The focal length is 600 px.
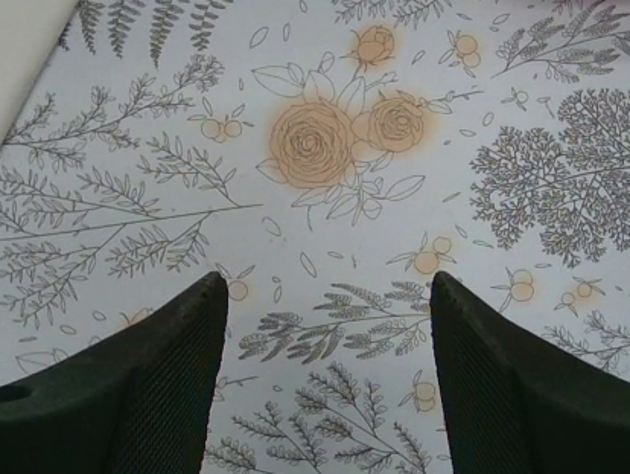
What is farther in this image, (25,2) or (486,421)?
(25,2)

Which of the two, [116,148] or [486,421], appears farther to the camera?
[116,148]

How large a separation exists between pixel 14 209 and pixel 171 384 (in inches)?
8.54

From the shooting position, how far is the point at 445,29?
0.28 m

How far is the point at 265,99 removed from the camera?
0.928 feet

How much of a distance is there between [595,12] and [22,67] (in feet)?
0.91

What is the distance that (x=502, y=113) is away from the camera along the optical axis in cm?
28.3

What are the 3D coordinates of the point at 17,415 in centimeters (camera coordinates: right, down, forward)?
(-3.1, 1.9, 6.4)

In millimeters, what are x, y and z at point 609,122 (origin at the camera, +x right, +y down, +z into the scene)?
(143, -56, 283)

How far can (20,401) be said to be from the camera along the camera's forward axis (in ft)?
0.24

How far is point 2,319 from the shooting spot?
0.28m

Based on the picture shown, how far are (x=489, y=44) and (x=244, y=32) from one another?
0.389ft

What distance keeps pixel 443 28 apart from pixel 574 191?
101mm

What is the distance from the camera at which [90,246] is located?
281mm

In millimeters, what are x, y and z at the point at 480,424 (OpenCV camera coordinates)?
(28, 31, 100)

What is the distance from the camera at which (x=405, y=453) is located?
0.920ft

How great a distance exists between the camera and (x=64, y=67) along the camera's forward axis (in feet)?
0.93

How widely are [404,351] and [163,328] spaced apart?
7.51 inches

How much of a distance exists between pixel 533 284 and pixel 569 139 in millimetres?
72

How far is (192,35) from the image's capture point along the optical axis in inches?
11.14
